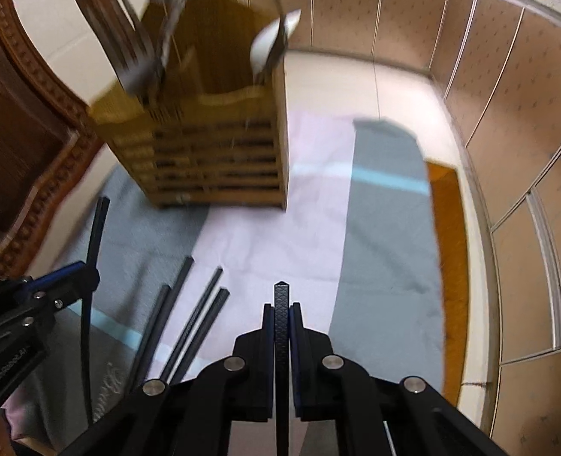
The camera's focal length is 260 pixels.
Q1. How much distance separates the camera from the surface at (436, 364)?
A1. 147 millimeters

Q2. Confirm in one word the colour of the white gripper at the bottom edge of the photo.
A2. Black

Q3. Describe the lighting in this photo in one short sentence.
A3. The scene is evenly lit, with soft shadows and no harsh glare.

Q4. What is the distance between the camera and the surface at (241, 322)?
A4. 182 millimeters

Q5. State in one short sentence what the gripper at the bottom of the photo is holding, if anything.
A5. It doesn't appear to be holding anything.

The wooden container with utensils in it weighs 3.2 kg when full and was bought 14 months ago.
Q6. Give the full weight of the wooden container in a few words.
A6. 3.2 kg

Q7. For the surface at (373, 213) and the slatted wooden utensil holder at (210, 150), how much farther from the camera is the first?
A7. 37 millimeters

